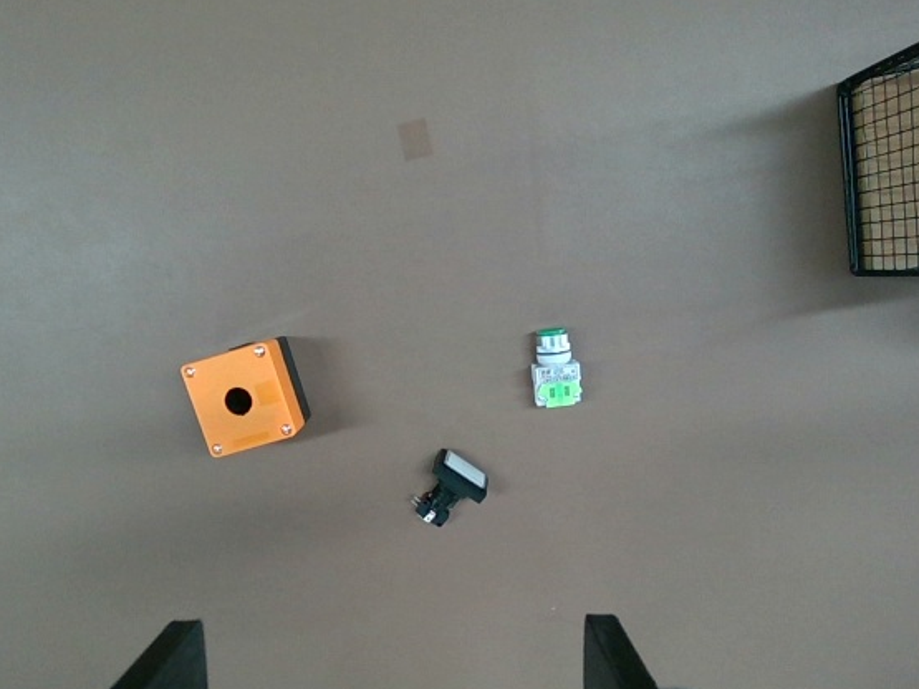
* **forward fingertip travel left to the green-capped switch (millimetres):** 369
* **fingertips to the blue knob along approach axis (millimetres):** Not found
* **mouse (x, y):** Not visible
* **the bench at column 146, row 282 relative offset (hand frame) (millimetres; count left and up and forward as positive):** Not visible
